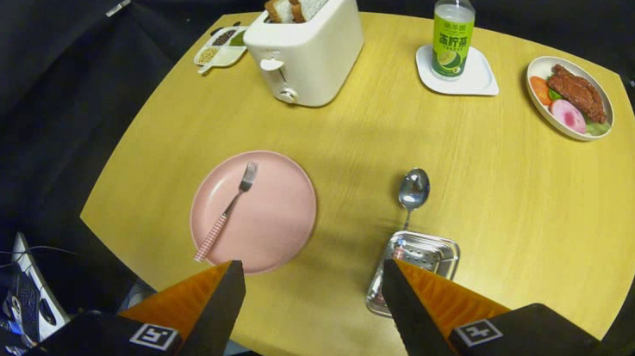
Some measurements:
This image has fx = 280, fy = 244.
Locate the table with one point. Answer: [489, 200]
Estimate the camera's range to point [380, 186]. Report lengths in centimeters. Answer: Estimated at 39.0 cm.
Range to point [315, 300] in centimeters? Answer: That's 34.9 cm.
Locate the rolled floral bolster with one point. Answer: I can't see the rolled floral bolster here.
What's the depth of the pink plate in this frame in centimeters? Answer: Looks like 40.0 cm.
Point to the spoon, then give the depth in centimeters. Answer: [412, 190], 33.5 cm
